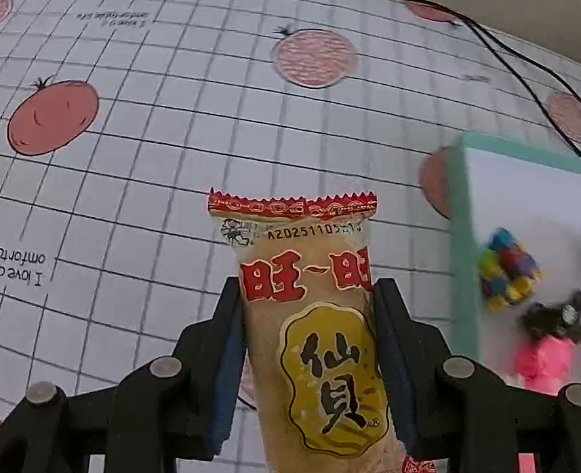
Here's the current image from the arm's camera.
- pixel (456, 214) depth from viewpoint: 247 mm
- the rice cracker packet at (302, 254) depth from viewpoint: 120 mm
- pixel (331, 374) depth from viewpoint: 108 mm
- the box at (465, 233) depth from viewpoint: 231 mm
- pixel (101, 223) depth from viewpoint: 226 mm
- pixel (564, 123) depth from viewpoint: 323 mm
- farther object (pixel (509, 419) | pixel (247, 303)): Pixel (247, 303)
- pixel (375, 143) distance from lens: 278 mm
